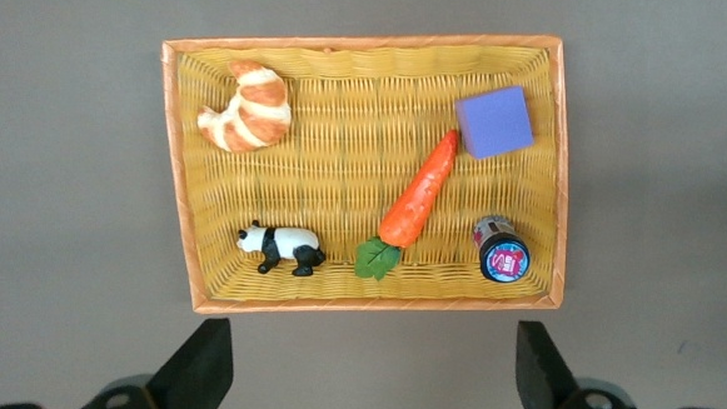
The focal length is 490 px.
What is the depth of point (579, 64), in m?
0.54
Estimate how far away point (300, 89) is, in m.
0.54
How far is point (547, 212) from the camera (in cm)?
50.9
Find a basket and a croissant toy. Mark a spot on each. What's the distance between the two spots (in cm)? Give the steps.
Basket: pixel (371, 99), depth ≈ 53.9 cm
Croissant toy: pixel (257, 118), depth ≈ 49.4 cm
Offset across the image ≈ 11.6 cm
Depth offset = 53.9 − 49.4 = 4.5 cm
Distance = √(offset across the image² + depth offset²) = √(11.6² + 4.5²) = 12.4 cm
